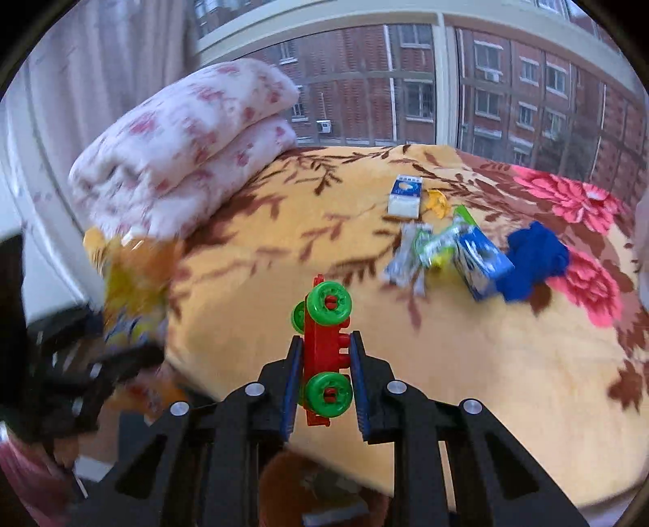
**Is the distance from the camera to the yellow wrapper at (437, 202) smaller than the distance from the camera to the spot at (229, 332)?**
no

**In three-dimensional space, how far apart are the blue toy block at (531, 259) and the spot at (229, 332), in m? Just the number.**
0.388

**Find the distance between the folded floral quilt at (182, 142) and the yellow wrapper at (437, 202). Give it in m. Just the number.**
0.468

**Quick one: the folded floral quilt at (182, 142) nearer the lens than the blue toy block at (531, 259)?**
no

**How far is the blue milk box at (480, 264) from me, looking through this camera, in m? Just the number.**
0.255

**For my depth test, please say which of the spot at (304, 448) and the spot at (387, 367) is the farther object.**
spot at (304, 448)

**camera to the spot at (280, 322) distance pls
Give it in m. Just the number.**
0.275

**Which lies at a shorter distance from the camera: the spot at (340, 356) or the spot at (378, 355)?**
spot at (340, 356)

